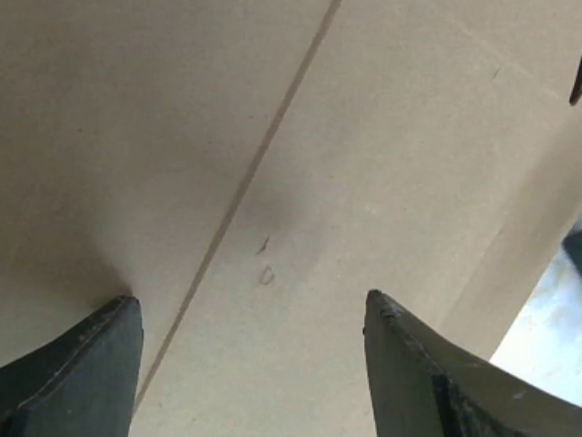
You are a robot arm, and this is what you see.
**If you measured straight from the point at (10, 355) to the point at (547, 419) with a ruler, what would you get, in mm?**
109 mm.

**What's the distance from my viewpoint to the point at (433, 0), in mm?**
157 mm.

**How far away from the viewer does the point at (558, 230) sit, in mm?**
241 mm.

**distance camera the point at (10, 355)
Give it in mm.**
130 mm.

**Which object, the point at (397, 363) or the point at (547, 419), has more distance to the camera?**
The point at (397, 363).

